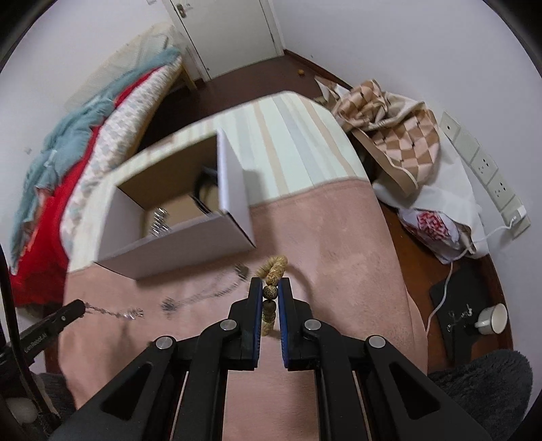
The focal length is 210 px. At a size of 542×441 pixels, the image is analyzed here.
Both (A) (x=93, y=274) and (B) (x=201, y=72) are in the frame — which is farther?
(B) (x=201, y=72)

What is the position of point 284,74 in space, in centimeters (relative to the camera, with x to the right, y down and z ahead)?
(12.3, -128.3, 137.2)

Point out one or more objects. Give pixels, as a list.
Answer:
- silver bracelet (113, 311)
- wooden bead bracelet (271, 271)

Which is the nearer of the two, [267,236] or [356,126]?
[267,236]

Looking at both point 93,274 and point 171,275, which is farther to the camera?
point 93,274

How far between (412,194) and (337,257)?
507mm

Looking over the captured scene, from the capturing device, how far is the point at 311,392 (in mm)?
135

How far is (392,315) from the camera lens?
0.147 metres

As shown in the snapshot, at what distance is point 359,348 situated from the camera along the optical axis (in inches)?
2.49

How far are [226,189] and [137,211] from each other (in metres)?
0.200

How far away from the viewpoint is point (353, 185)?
0.217 meters

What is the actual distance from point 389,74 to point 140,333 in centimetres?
109.2

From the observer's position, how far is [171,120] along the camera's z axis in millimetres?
1459

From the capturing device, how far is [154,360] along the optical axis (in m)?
0.051

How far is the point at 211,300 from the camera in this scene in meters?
0.197

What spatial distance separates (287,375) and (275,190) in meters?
0.194

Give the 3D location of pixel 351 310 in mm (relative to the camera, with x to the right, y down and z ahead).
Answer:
(70, 68, 160)

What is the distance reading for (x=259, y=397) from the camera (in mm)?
141
